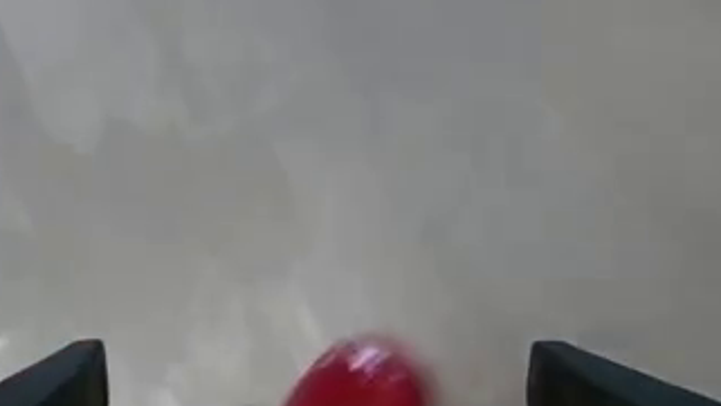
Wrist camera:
Point <304, 182> sits 16.4 cm from the camera.
Between point <322, 106> and point <690, 252>, the object deeper in the scene is point <322, 106>.
The range from the camera to point <495, 66> is 16.9 cm.
In this image, the depth of point <656, 263> is roughly 14.8 cm.
